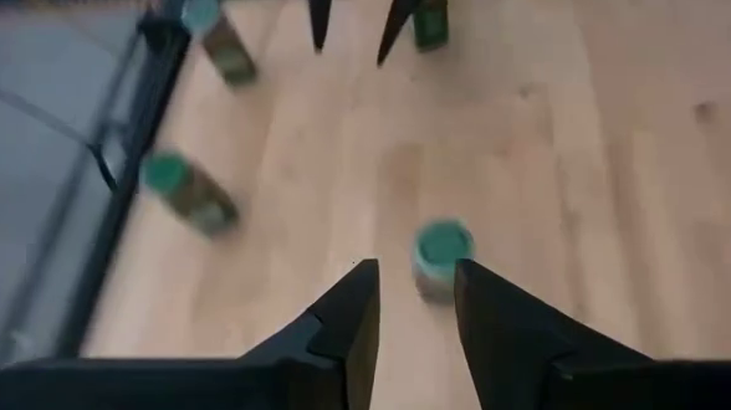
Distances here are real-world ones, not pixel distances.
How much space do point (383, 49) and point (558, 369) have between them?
0.346 metres

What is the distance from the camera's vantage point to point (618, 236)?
367 mm

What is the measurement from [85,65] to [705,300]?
2416mm

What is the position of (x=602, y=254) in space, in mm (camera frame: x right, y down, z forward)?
(219, 45, 363)

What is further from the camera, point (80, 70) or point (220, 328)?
point (80, 70)

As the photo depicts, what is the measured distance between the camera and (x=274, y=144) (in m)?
0.491

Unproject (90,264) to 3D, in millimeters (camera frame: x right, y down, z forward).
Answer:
(-302, 65, 446)

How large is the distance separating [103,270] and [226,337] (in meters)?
0.175

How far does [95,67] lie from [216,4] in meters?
1.889

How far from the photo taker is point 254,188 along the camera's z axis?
469mm

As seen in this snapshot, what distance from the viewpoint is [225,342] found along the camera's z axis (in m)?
0.396

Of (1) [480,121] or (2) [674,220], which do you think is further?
(1) [480,121]

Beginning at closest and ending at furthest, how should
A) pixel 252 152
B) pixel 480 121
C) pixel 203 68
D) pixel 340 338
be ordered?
1. pixel 340 338
2. pixel 480 121
3. pixel 252 152
4. pixel 203 68

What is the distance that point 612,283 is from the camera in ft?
1.149

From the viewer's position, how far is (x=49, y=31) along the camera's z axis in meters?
2.121

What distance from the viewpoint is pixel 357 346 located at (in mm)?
69

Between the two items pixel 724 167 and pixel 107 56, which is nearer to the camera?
pixel 724 167

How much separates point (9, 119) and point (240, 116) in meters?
2.023

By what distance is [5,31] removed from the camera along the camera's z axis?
7.194ft

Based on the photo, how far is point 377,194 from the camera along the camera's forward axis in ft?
1.428

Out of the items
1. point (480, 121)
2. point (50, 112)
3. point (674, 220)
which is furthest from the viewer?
point (50, 112)

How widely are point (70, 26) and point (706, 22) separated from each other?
2.617 metres

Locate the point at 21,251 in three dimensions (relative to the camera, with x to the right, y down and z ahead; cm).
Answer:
(-130.6, 17.7, 155.1)
